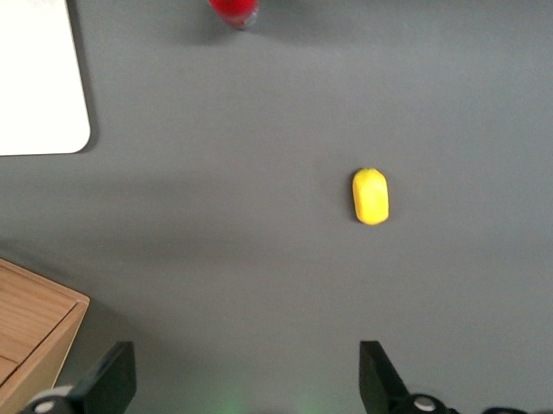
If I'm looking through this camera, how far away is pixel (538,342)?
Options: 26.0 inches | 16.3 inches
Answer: 26.0 inches
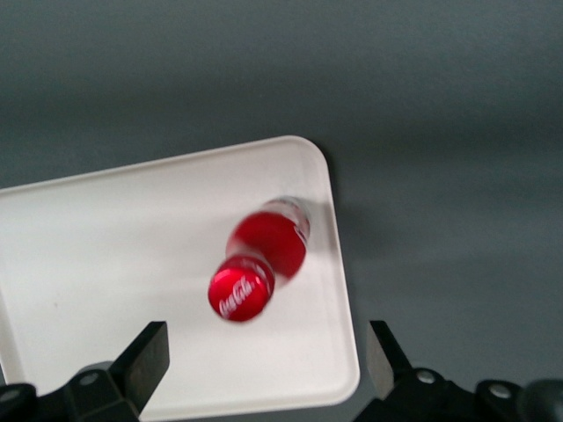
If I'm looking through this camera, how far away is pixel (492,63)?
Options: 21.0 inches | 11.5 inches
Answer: 11.5 inches
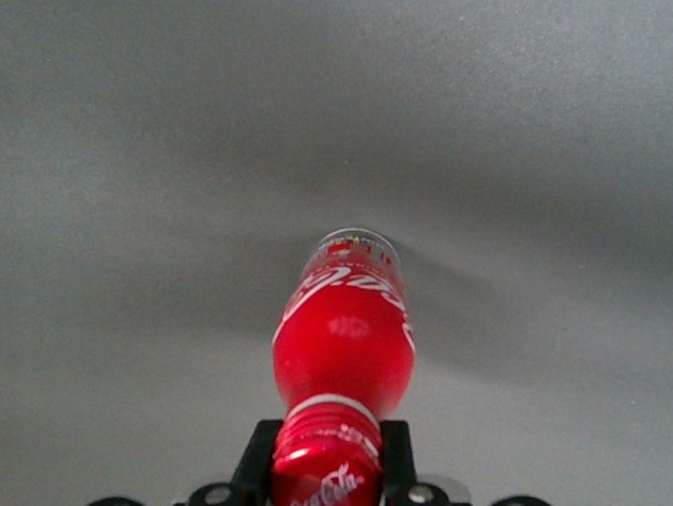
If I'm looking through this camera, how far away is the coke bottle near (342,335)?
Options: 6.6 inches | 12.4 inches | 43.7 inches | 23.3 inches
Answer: 6.6 inches
